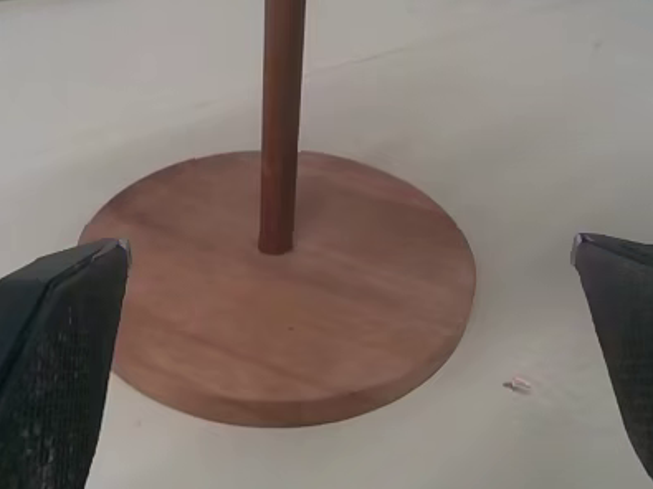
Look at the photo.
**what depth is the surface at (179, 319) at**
195 millimeters.

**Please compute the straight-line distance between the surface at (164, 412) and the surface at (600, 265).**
126 millimeters.

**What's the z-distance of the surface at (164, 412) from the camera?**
181 millimeters.

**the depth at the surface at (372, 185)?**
262 millimeters.

